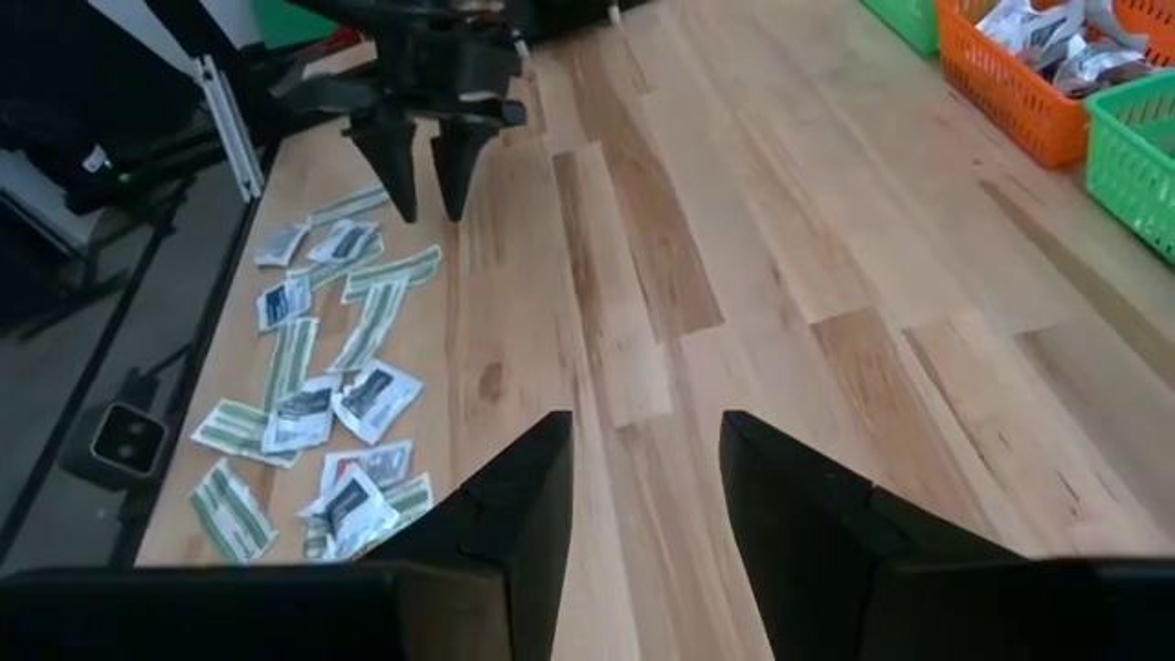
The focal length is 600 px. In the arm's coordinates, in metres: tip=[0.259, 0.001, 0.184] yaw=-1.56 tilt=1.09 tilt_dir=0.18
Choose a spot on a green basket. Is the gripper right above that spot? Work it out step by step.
Green basket: at (1131, 109)
Where the gripper would land: (766, 658)
Error right in the image ~ 0.239 m
Error up in the image ~ 0.234 m
Image right, in the arm's axes = (cos(yaw), sin(yaw)) = (cos(-1.56), sin(-1.56)) = (0.011, -1.000)
Image up, in the arm's axes = (-sin(yaw), cos(yaw)) = (1.000, 0.011)
Move = error right * image right + error up * image up = 0.239 * (0.011, -1.000) + 0.234 * (1.000, 0.011) = (0.237, -0.236) m
Goal = tip + move = (0.259, 0.001) + (0.237, -0.236) = (0.496, -0.235) m
Length of the move = sqrt(0.237**2 + (-0.236)**2) = 0.334 m
Lined up (within 0.02 m)? 0.334 >= 0.02, so no
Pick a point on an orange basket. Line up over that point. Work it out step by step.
Orange basket: at (1041, 118)
Where the gripper would land: (766, 658)
Error right in the image ~ 0.209 m
Error up in the image ~ 0.259 m
Image right, in the arm's axes = (cos(yaw), sin(yaw)) = (cos(-1.56), sin(-1.56)) = (0.011, -1.000)
Image up, in the arm's axes = (-sin(yaw), cos(yaw)) = (1.000, 0.011)
Move = error right * image right + error up * image up = 0.209 * (0.011, -1.000) + 0.259 * (1.000, 0.011) = (0.261, -0.206) m
Goal = tip + move = (0.259, 0.001) + (0.261, -0.206) = (0.520, -0.205) m
Length of the move = sqrt(0.261**2 + (-0.206)**2) = 0.333 m
Lined up before the move (within 0.02 m)? 0.333 >= 0.02, so no
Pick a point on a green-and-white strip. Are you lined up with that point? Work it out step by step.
Green-and-white strip: at (414, 268)
Where the gripper would land: (766, 658)
Error right in the image ~ -0.223 m
Error up in the image ~ 0.288 m
Image right, in the arm's axes = (cos(yaw), sin(yaw)) = (cos(-1.56), sin(-1.56)) = (0.011, -1.000)
Image up, in the arm's axes = (-sin(yaw), cos(yaw)) = (1.000, 0.011)
Move = error right * image right + error up * image up = -0.223 * (0.011, -1.000) + 0.288 * (1.000, 0.011) = (0.286, 0.226) m
Goal = tip + move = (0.259, 0.001) + (0.286, 0.226) = (0.545, 0.227) m
Length of the move = sqrt(0.286**2 + 0.226**2) = 0.365 m
Lined up (within 0.02 m)? 0.365 >= 0.02, so no
